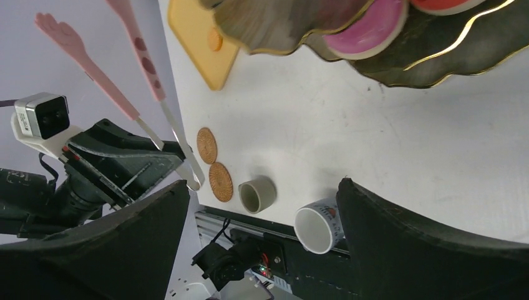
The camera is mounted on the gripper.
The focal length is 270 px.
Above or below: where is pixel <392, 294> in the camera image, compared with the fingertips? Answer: below
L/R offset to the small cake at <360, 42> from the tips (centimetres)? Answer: 7.7 cm to the right
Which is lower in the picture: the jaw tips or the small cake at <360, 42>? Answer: the jaw tips
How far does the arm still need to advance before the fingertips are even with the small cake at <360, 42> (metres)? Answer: 0.119 m
